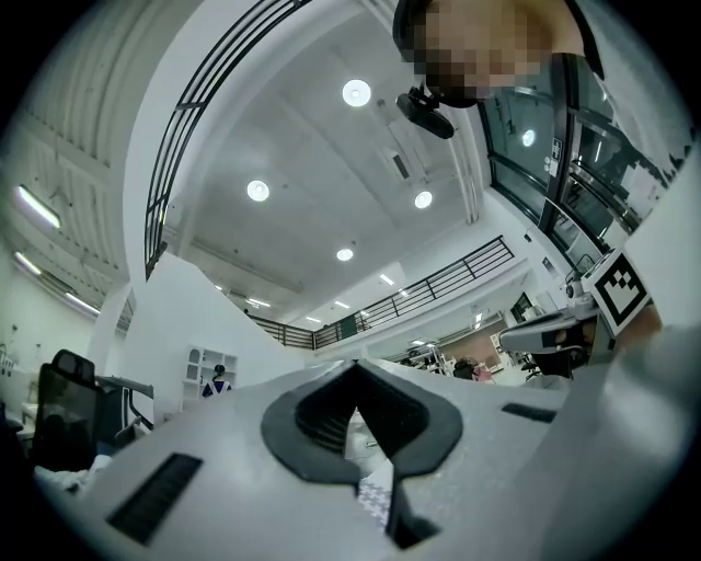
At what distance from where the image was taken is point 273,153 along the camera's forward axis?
323.7cm

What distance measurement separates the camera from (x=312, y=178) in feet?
12.89

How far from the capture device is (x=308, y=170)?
3.75m

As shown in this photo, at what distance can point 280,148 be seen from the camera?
3.18 m

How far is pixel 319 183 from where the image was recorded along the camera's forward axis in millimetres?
4074

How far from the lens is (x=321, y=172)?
3848 millimetres

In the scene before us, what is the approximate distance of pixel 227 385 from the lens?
200.9 cm

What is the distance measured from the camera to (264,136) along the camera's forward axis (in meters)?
2.85

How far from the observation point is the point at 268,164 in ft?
11.23
